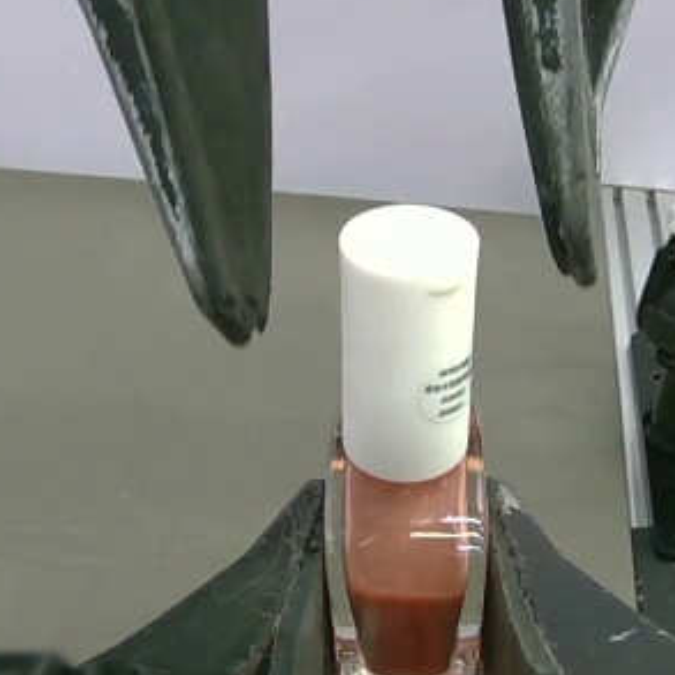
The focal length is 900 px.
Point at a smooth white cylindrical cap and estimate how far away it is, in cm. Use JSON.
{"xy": [408, 259], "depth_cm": 9.6}
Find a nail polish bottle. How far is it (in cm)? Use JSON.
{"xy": [404, 489], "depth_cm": 11.1}
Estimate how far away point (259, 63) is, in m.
0.137
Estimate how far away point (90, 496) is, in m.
0.537
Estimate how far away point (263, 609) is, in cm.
9.3
